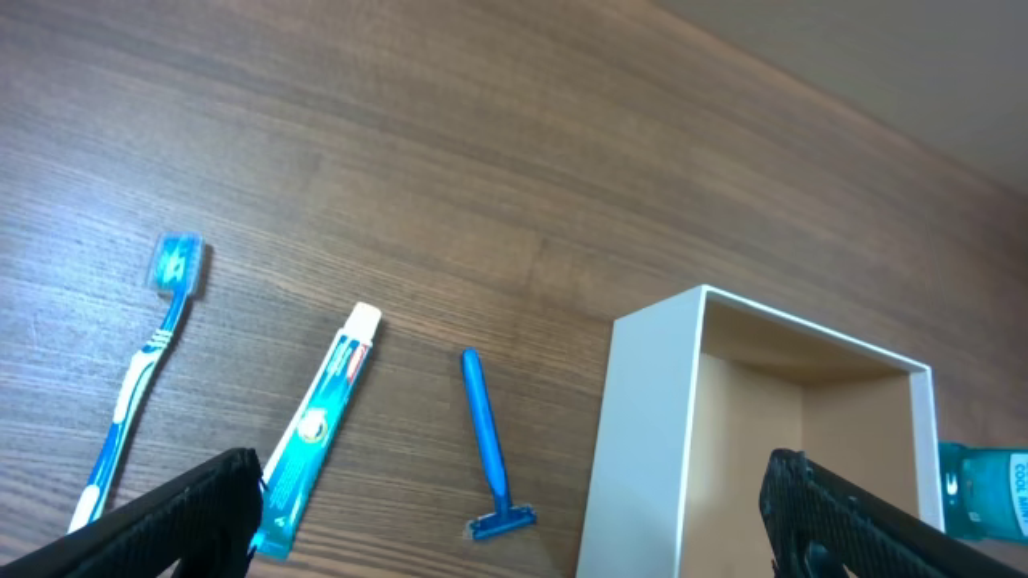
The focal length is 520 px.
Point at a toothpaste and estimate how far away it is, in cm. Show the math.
Pixel: (291, 471)
Edge pixels: (292, 420), (332, 436)
Size in the image = √((332 − 292)² + (436 − 420)²) = 43 px
Physical size ≈ 2.4 cm
Distance from the camera = focal length × physical size / size in the image = 520 × 2.4 / 43 = 29.0 cm
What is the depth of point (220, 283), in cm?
30.7
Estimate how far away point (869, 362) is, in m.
0.35
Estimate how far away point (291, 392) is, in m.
0.30
